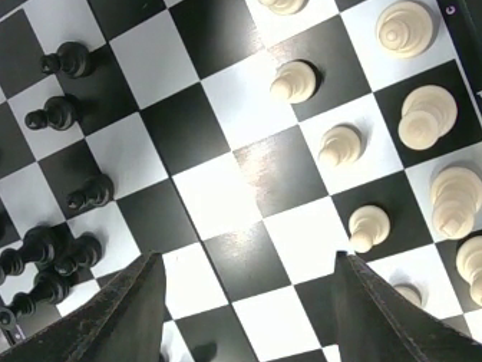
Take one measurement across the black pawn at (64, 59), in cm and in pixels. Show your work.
Actual size ~ 2.0 cm
Edges: (42, 59), (89, 59)
Size in pixels = 89 - 42 = 47 px
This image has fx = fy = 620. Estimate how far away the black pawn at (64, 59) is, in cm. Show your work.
Distance from the camera = focal length * actual size / size in pixels = 620 * 2.0 / 47 = 26.4 cm
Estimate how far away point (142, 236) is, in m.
0.29
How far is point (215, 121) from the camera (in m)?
0.26
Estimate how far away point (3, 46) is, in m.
0.28
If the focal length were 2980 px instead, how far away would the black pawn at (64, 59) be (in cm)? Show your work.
Distance from the camera = focal length * actual size / size in pixels = 2980 * 2.0 / 47 = 126.8 cm
